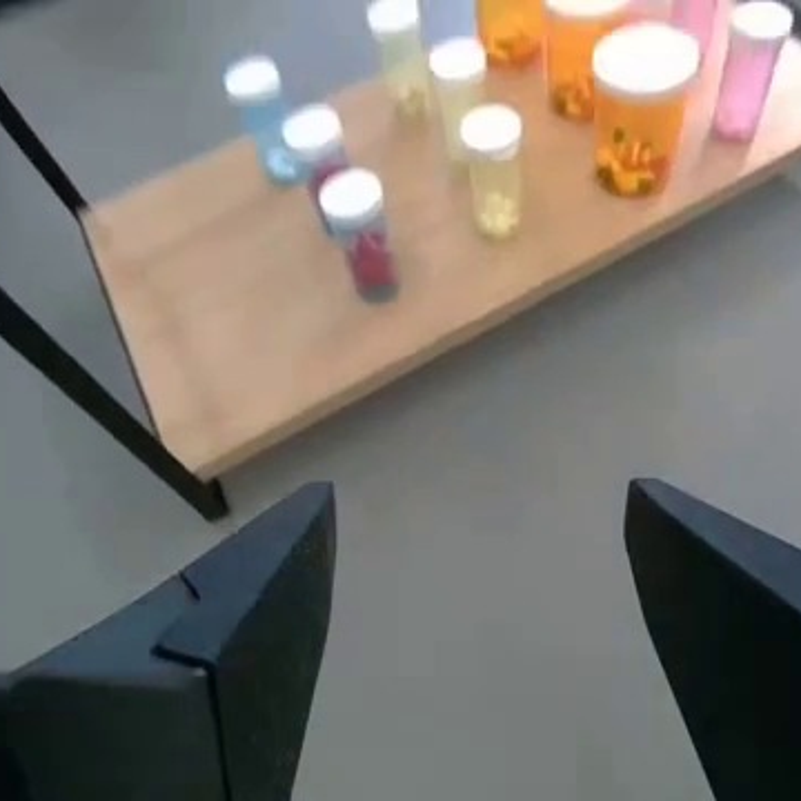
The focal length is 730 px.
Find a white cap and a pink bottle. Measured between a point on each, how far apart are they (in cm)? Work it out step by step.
White cap: pixel (648, 54), depth ≈ 35.0 cm
Pink bottle: pixel (737, 121), depth ≈ 37.9 cm
Difference in the image plane ≈ 6.0 cm
Depth difference = 37.9 - 35.0 = 2.9 cm
Straight-line distance = sqrt(difference in the image plane^2 + depth difference^2) = sqrt(6.0^2 + 2.9^2) = 6.7 cm
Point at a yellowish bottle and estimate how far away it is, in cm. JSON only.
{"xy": [457, 56], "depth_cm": 37.7}
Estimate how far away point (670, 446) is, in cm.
35.5
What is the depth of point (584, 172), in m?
0.403
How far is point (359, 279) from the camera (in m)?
0.363
